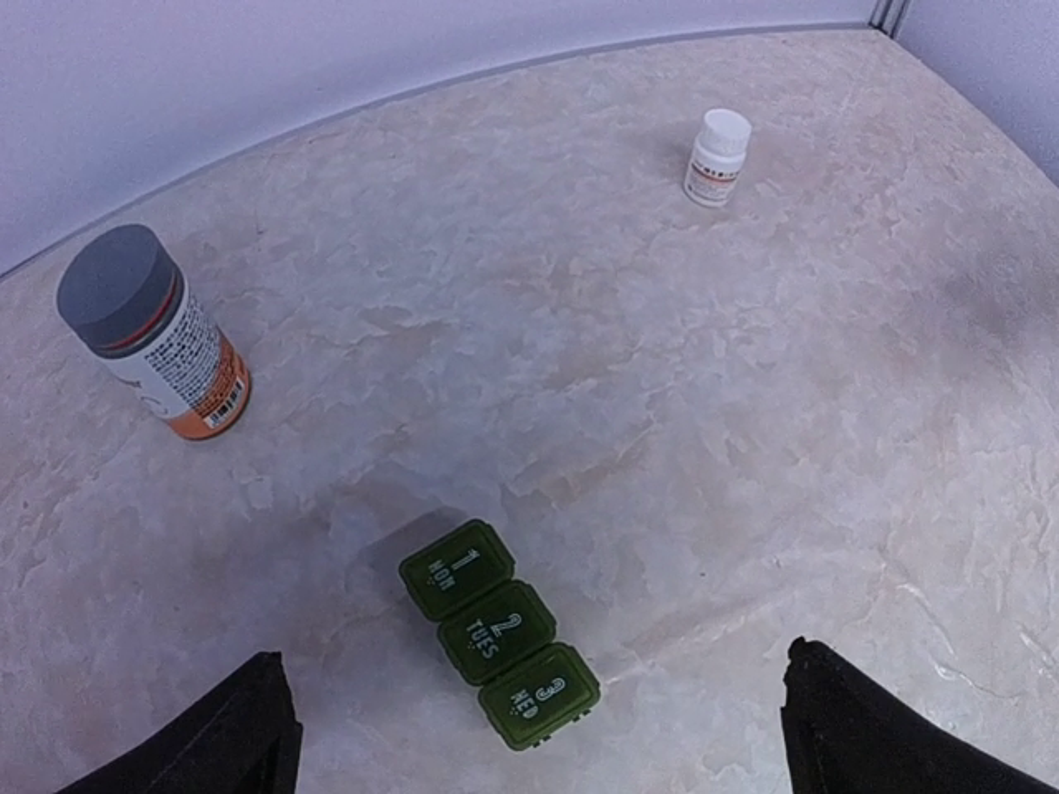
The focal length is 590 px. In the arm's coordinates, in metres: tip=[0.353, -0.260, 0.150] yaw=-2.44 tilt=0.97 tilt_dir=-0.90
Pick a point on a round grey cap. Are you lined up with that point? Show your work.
Round grey cap: at (116, 285)
Where the gripper would land if lowered straight down: (527, 694)
Error right in the picture ≈ -0.156 m
Error up in the picture ≈ 0.128 m
Picture right, in the arm's axes = (cos(yaw), sin(yaw)) = (cos(-2.44), sin(-2.44)) = (-0.764, -0.645)
Picture up, in the arm's axes = (-sin(yaw), cos(yaw)) = (0.645, -0.764)
Move = error right * picture right + error up * picture up = -0.156 * (-0.764, -0.645) + 0.128 * (0.645, -0.764) = (0.202, 0.003) m
Goal = tip + move = (0.353, -0.260) + (0.202, 0.003) = (0.555, -0.257) m
Distance to move = sqrt(0.202^2 + 0.003^2) = 0.202 m
Lined up (within 0.02 m)? 0.202 >= 0.02, so no
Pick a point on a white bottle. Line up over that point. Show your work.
White bottle: at (718, 156)
Where the gripper would land if lowered straight down: (527, 694)
Error right in the picture ≈ 0.118 m
Error up in the picture ≈ 0.276 m
Picture right, in the arm's axes = (cos(yaw), sin(yaw)) = (cos(-2.44), sin(-2.44)) = (-0.764, -0.645)
Picture up, in the arm's axes = (-sin(yaw), cos(yaw)) = (0.645, -0.764)
Move = error right * picture right + error up * picture up = 0.118 * (-0.764, -0.645) + 0.276 * (0.645, -0.764) = (0.088, -0.287) m
Goal = tip + move = (0.353, -0.260) + (0.088, -0.287) = (0.441, -0.547) m
Distance to move = sqrt(0.088^2 + (-0.287)^2) = 0.300 m
Lined up before moving (within 0.02 m)? 0.300 >= 0.02, so no
